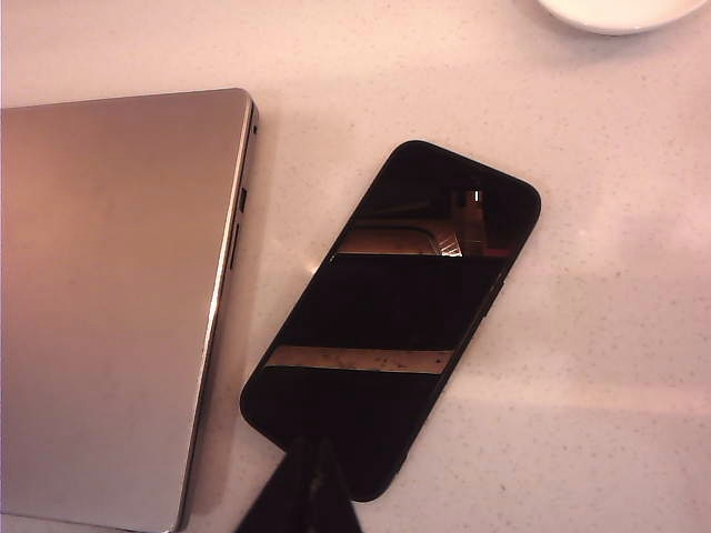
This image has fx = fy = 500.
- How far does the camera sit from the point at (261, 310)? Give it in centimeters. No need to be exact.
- Estimated at 26 cm.
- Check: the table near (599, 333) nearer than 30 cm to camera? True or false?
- true
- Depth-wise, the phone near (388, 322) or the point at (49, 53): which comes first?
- It looks like the phone near (388, 322) is nearer.
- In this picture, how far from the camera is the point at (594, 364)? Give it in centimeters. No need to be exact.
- Looks like 21 cm.
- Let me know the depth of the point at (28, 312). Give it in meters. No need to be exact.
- 0.26 m, roughly.
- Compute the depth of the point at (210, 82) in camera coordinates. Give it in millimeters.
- The depth is 318 mm.
